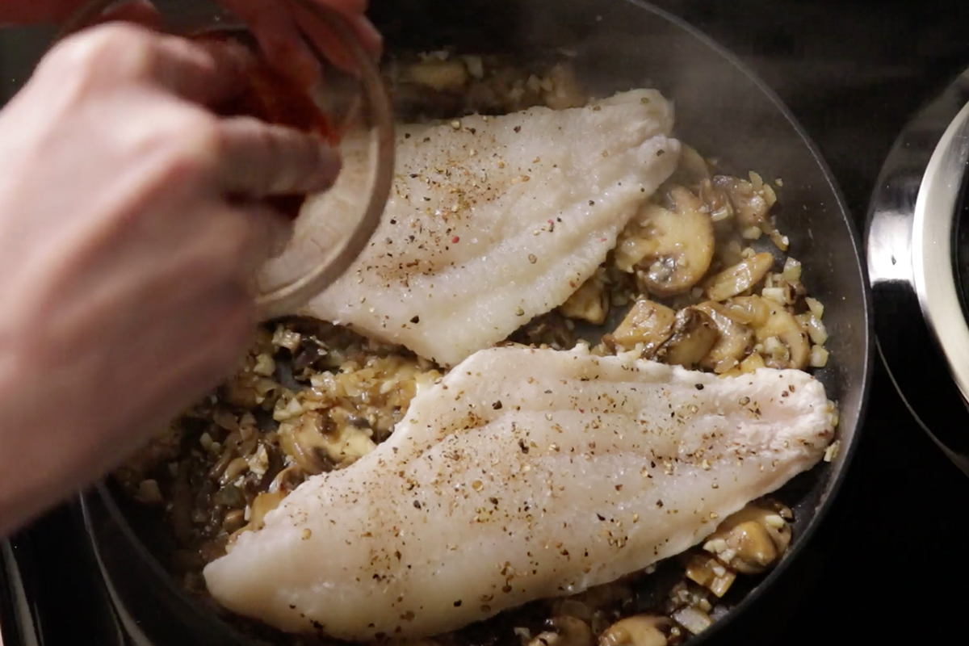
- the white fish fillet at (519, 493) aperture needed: 8.0 cm
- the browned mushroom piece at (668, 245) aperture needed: 3.2 cm
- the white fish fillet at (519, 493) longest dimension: 20.3 cm
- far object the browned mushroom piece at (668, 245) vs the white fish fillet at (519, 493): The browned mushroom piece
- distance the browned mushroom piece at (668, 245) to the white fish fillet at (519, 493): 12.3 cm
